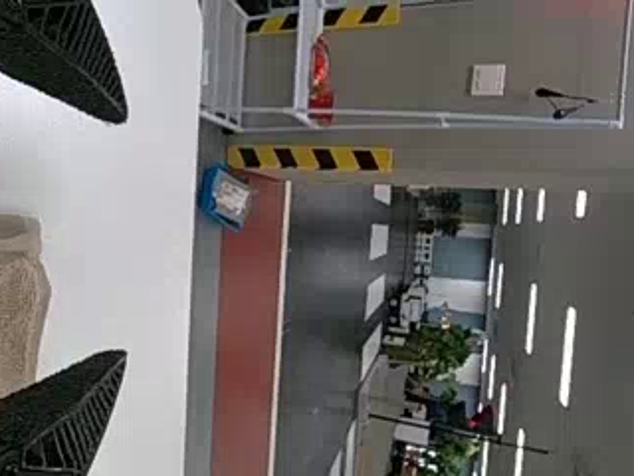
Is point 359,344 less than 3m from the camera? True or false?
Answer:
false
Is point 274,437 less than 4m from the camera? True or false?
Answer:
true
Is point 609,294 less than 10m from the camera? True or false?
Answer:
true
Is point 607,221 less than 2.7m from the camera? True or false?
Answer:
false
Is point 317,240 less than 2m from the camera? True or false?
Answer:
false
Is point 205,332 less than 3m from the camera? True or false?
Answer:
true
